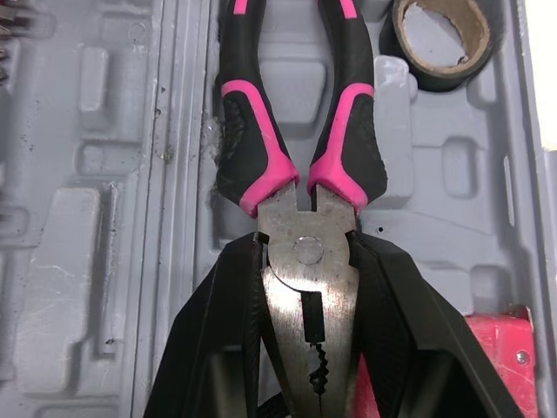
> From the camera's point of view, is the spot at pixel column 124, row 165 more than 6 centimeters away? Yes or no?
yes
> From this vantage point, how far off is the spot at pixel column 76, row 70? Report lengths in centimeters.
Roughly 12.1 centimeters.
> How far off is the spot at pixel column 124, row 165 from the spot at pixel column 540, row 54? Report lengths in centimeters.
I get 16.2 centimeters.
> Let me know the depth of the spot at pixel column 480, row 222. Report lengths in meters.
Somewhere near 0.118 meters.
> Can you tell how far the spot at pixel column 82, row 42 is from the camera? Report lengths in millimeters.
Looks like 125 millimeters.
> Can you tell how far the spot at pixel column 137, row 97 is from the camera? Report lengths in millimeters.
Approximately 121 millimeters.
